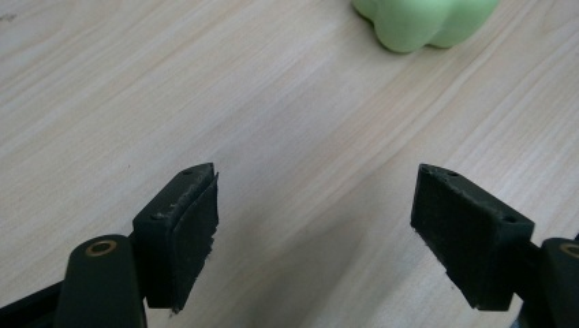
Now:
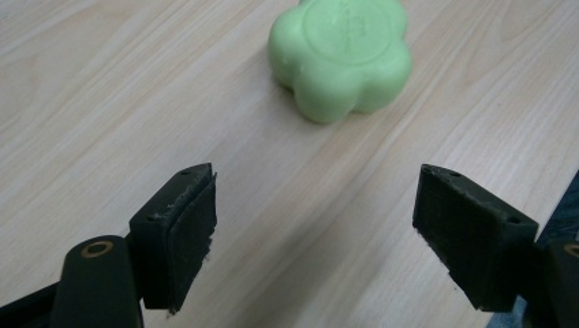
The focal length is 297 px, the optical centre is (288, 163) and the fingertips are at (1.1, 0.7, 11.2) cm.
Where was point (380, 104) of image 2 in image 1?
[462, 34]
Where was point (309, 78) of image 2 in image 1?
out of view
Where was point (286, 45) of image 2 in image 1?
out of view
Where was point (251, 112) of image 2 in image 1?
[327, 39]
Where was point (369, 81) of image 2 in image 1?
[460, 2]
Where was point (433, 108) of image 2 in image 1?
[508, 53]
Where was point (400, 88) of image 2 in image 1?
[488, 15]
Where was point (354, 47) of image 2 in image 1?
out of view
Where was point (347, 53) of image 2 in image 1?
out of view
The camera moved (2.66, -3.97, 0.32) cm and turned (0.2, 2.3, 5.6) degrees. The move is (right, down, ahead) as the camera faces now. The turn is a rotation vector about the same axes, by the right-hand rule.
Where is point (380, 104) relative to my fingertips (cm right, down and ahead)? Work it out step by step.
Same point in image 1: (462, 34)
Lens distortion: small
Without the rotation = (462, 34) rotated by (-0.2, -2.3, -5.6) degrees = (433, 23)
Shift in y = 23 − 104 = -81 px
Pixels from centre = 23 − 163 = -140 px
Depth = (focal length × move down − pixels from centre × move ahead) ÷ shift = (297 × (-3.97) − (-140) × 0.32) ÷ (-81) = (-1179.09 − (-44.8)) ÷ (-81) = -1134.29 ÷ (-81) = 14.0 cm
Right of the camera = (x − centre x) × depth ÷ focal length = (380 − 288) × 14.0 ÷ 297 = 4.3 cm
Down from the camera = (y − centre y) × depth ÷ focal length = (104 − 163) × 14.0 ÷ 297 = -2.8 cm
Offset = (right, down, depth) − fingertips = (4.3, -2.8, 14.0) − (1.1, 0.7, 11.2) = (3.2, -3.5, 2.8) cm
Would closing now pinch that exact spot? no
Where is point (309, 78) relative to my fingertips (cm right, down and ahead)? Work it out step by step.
Same point in image 1: out of view, so can't triangulate
Estimated depth ≈ 12.1 cm
Right of the camera = (x − centre x) × depth ÷ focal length = (309 − 288) × 12.1 ÷ 297 = 0.9 cm
Down from the camera = (y − centre y) × depth ÷ focal length = (78 − 163) × 12.1 ÷ 297 = -3.5 cm
Offset = (right, down, depth) − fingertips = (0.9, -3.5, 12.1) − (1.1, 0.7, 11.2) = (-0.2, -4.2, 0.9) cm
Would closing now pinch that exact spot? no
